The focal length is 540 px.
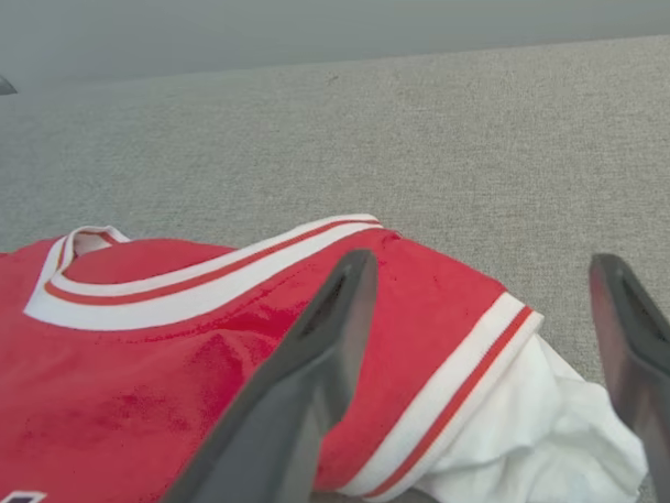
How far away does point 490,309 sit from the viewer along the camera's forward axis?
176mm

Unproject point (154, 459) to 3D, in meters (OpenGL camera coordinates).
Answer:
(-0.048, -0.057, -0.165)

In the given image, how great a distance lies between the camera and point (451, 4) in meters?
0.53

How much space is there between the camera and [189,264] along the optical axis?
0.722 feet

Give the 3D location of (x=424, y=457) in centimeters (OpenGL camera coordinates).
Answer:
(2.6, -5.9, -15.6)

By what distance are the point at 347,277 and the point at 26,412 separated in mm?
132

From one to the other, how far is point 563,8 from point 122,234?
1.466 ft

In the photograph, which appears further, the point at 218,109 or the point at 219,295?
the point at 218,109

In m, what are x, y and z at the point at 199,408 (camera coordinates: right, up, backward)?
(-0.038, -0.046, -0.173)

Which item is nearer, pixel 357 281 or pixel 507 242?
pixel 357 281

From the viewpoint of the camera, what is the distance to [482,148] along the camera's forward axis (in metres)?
0.28

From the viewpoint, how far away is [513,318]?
172 mm

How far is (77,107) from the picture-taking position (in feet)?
1.45

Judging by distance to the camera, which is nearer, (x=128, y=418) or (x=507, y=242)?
(x=128, y=418)

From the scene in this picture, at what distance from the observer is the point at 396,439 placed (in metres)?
0.16

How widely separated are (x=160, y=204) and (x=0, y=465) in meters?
0.17

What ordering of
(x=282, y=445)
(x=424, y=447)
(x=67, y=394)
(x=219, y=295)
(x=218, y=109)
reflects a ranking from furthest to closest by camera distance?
(x=218, y=109) → (x=219, y=295) → (x=67, y=394) → (x=424, y=447) → (x=282, y=445)

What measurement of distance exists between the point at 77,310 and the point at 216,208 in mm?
94

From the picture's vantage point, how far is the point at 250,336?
0.614 ft

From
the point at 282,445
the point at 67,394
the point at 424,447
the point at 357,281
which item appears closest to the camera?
the point at 282,445

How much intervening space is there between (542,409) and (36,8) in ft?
2.55

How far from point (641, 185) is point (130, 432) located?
0.22 meters

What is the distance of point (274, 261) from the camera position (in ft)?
0.68
